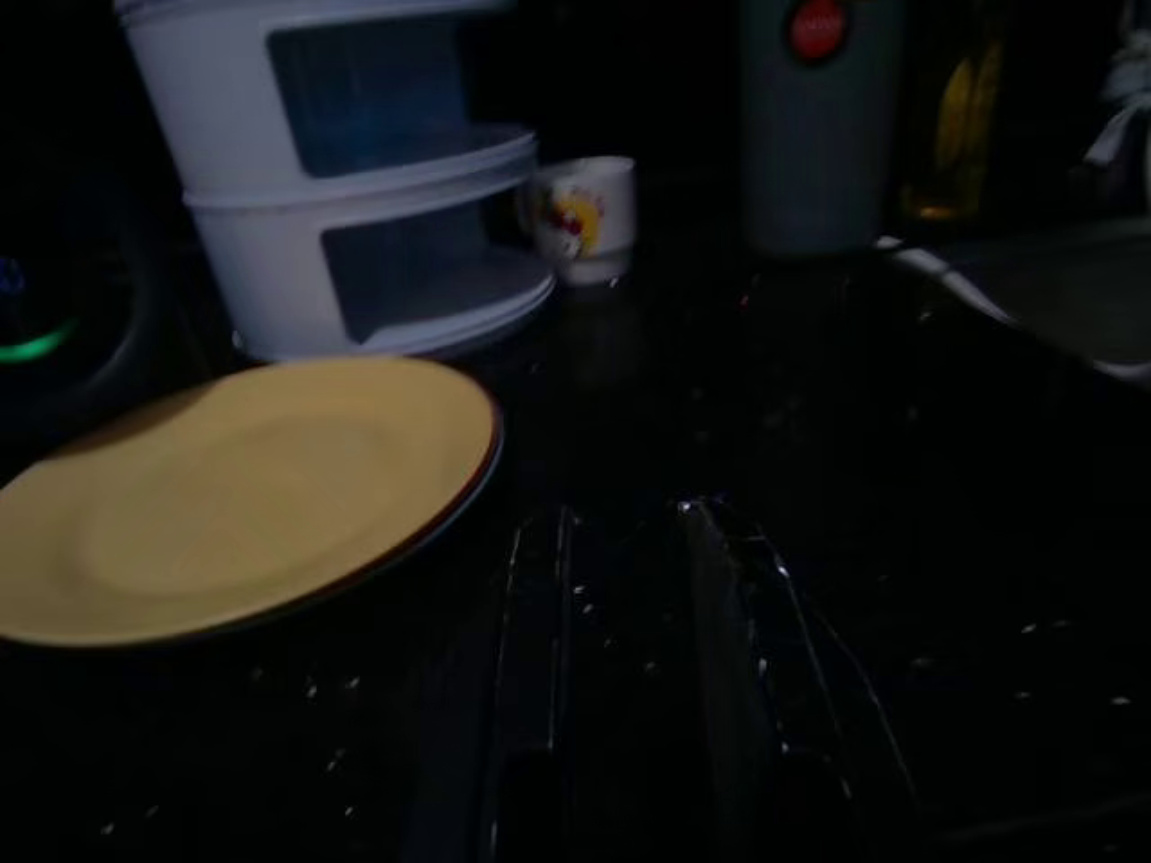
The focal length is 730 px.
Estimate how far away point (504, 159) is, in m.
0.452
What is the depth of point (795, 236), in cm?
56.1
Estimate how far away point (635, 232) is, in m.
0.570
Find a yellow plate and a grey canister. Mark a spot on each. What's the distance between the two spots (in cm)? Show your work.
Yellow plate: pixel (254, 486), depth ≈ 32.7 cm
Grey canister: pixel (817, 58), depth ≈ 49.3 cm
Offset in the image plane ≈ 41.2 cm
Depth offset = 49.3 - 32.7 = 16.6 cm
Straight-line distance = √(offset in the image plane² + depth offset²) = √(41.2² + 16.6²) = 44.4 cm
